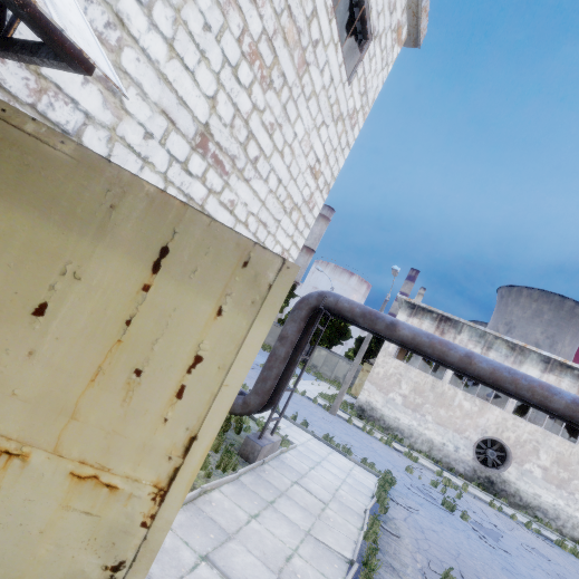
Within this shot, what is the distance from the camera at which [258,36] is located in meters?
4.31

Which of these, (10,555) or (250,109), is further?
(250,109)

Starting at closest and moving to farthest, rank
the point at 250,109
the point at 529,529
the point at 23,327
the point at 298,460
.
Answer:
the point at 23,327 → the point at 250,109 → the point at 298,460 → the point at 529,529

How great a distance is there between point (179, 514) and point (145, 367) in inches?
212

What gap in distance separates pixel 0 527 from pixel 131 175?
2.29 meters

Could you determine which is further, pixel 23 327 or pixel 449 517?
pixel 449 517

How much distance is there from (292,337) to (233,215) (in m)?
5.87

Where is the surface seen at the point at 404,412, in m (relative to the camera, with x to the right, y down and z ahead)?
(8.31, 9.03, 26.78)

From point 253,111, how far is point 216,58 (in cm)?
94

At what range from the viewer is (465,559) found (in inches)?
439

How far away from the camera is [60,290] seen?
2.08m

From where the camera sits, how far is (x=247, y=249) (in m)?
2.43

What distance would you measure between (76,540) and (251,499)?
667 cm

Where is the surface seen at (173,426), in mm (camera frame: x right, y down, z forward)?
(-785, 922, 2335)

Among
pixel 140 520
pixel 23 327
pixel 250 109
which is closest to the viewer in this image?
pixel 23 327

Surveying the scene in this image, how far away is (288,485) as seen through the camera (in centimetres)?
972

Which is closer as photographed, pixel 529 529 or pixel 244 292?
pixel 244 292

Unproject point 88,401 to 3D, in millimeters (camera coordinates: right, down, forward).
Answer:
(-1271, 705, 2159)

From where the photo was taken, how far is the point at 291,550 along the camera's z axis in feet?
22.8

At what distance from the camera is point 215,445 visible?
9.38 metres

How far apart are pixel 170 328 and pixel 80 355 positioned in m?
0.56

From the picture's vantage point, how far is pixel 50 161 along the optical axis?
6.65ft

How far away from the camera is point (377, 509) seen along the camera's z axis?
1144 cm
